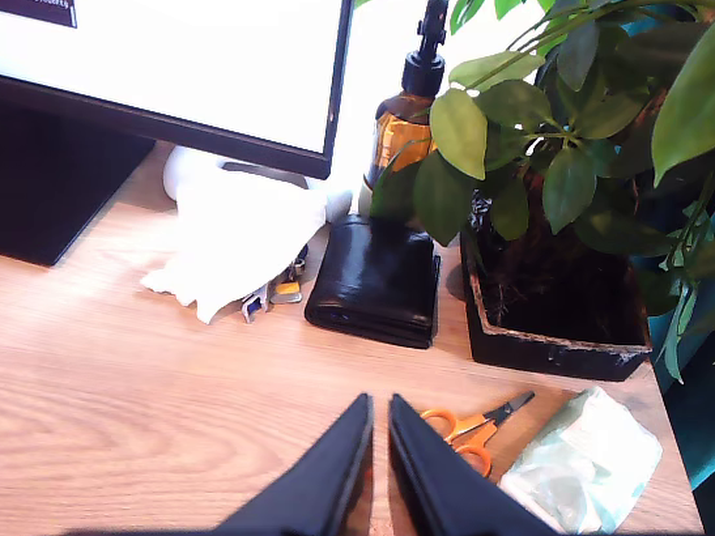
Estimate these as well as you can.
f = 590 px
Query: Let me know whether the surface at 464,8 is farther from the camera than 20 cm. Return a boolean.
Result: True
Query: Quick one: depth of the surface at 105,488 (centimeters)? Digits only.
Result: 33.4
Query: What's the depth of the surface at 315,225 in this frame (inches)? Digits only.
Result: 17.8
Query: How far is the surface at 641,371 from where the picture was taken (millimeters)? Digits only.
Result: 452
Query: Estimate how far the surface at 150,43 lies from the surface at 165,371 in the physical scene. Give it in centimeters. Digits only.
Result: 20.3
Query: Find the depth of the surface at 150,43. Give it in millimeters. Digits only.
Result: 351
